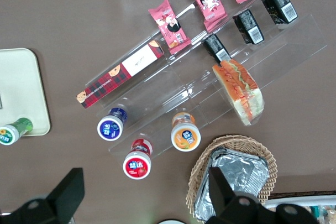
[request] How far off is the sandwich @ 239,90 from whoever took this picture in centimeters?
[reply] 36.3
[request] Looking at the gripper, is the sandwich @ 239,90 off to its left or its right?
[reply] right
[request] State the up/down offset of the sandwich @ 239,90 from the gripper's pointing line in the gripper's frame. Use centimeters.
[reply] 3.6 up
